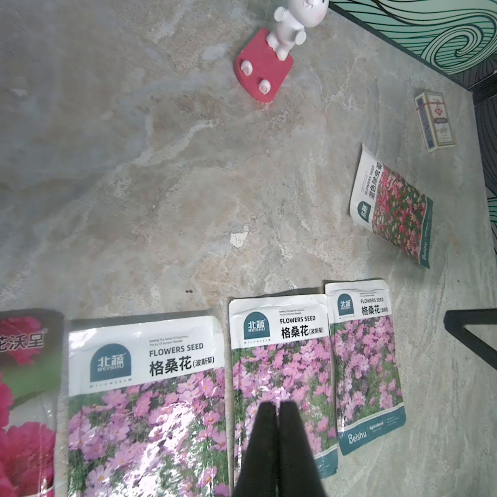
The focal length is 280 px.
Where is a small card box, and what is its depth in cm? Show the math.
Location: (434, 121)
Edges: (427, 92), (441, 147)
Span in pixels = sqrt((441 - 427)**2 + (147 - 92)**2) = 57 px
True span ~ 8.8 cm
Distance from the camera = focal length * true span / span in pixels = 280 * 8.8 / 57 = 43.2 cm
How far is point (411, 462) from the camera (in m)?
0.357
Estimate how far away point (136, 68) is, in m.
0.245
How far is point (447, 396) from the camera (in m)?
0.411
